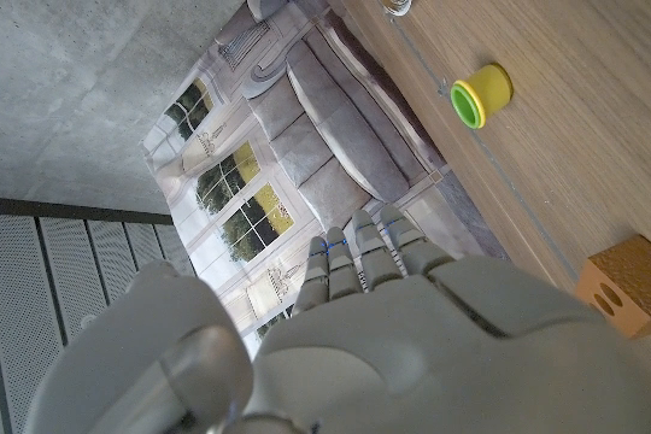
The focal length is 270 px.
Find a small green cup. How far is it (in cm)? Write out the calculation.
Pixel: (479, 94)
Opposite edges: (468, 78), (498, 111)
Apparent size = √((498 − 468)² + (111 − 78)²) = 45 px
Real size ≈ 4.6 cm
Depth = focal length × real size / apparent size = 270 × 4.6 / 45 = 27.6 cm
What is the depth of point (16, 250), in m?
1.118
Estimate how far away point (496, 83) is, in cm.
28.0
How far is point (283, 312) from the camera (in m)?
0.816
